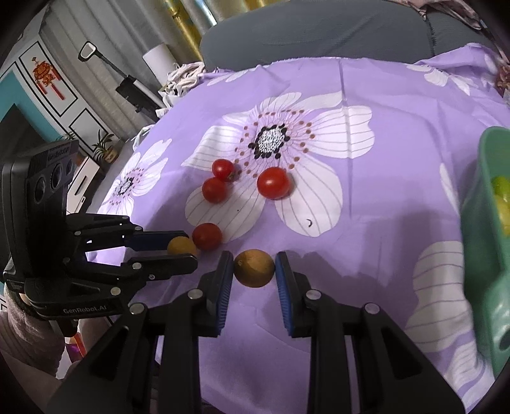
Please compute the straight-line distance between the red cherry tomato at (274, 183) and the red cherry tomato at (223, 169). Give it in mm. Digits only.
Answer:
70
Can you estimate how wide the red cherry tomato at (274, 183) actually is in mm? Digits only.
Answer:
30
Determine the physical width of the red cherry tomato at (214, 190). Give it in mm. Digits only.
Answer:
28
